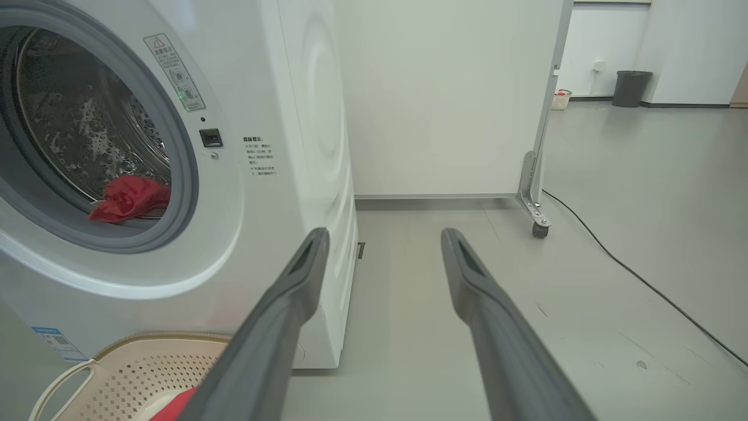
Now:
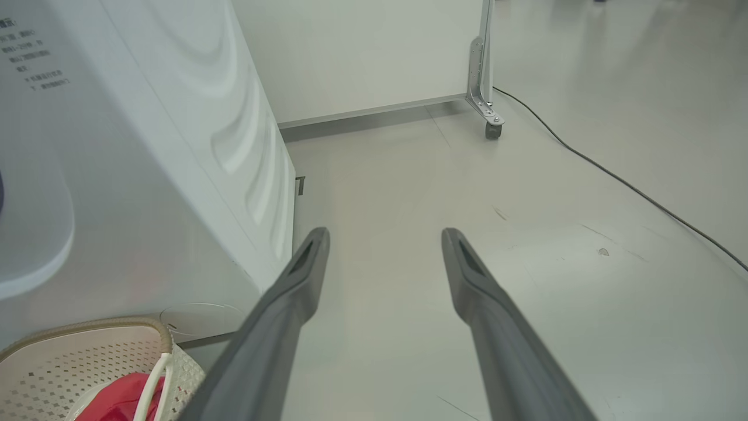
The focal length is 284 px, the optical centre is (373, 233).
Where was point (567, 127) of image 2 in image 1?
[613, 238]
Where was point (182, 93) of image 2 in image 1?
[319, 181]
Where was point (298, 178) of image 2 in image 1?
[360, 243]
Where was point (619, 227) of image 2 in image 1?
[660, 343]
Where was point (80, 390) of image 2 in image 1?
[154, 391]
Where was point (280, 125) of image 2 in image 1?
[355, 196]
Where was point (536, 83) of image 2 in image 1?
[584, 193]
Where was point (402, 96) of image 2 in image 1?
[461, 189]
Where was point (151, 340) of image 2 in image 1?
hidden
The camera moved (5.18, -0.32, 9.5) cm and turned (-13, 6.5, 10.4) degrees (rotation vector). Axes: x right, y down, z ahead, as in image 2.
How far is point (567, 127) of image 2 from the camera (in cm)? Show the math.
Same point in image 1: (613, 238)
Lens distortion: small
Corrected for the turn = (613, 238) rotated by (13, -6.5, -10.4) degrees = (562, 136)
Disparity in y = 136 − 127 = 9 px, too small to triangulate
Estimated depth ≈ 80.4 cm
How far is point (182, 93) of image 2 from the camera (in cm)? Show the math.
Same point in image 1: (319, 181)
Lens distortion: small
Corrected for the turn = (319, 181) rotated by (13, -6.5, -10.4) degrees = (264, 123)
Disparity in x = 264 − 182 = 82 px
Pixels from centre = 264 − 373 = -109 px
Depth = (focal length × move right − pixels from centre × move ahead) ÷ disparity = (284 × 5.18 − (-109) × 9.5) ÷ 82 = (1471.12 − (-1035.5)) ÷ 82 = 2506.62 ÷ 82 = 30.6 cm
